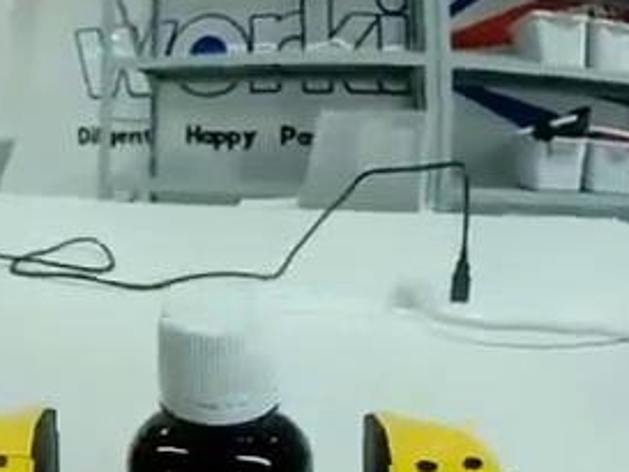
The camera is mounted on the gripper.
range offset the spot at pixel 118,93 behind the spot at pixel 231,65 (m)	0.61
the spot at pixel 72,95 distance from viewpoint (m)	2.66
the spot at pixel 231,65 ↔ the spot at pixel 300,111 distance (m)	0.64
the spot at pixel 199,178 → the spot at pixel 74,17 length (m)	1.35
